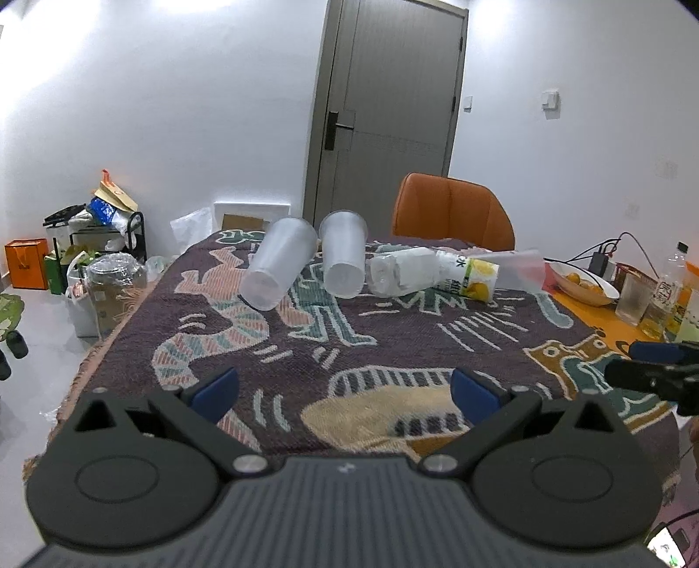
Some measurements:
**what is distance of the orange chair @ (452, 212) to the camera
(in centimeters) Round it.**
approximately 101 centimeters

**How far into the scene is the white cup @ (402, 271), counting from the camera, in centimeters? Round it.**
approximately 40 centimeters

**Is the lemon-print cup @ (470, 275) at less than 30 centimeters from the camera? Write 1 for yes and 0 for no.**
0

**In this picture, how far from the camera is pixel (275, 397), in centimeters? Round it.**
approximately 25 centimeters

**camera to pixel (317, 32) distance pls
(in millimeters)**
approximately 1359 millimeters

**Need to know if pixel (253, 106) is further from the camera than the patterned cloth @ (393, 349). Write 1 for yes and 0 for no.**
1

